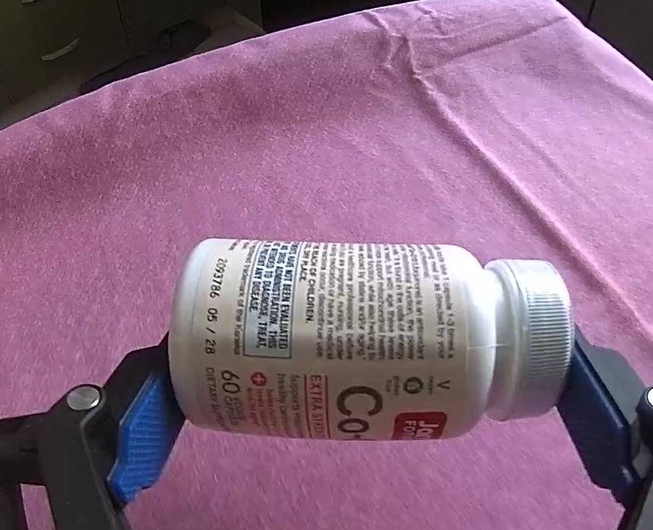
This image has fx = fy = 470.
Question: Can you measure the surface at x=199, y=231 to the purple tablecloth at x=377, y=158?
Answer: around 8.6 centimeters

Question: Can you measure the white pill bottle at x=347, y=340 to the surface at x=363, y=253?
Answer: around 2.2 centimeters

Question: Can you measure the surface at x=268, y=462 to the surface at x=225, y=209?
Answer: around 10.6 centimeters

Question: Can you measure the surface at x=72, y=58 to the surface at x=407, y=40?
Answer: around 144.0 centimeters

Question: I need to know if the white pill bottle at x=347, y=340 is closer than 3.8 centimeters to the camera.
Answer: no

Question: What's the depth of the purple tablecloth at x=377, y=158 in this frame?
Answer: around 20.8 centimeters

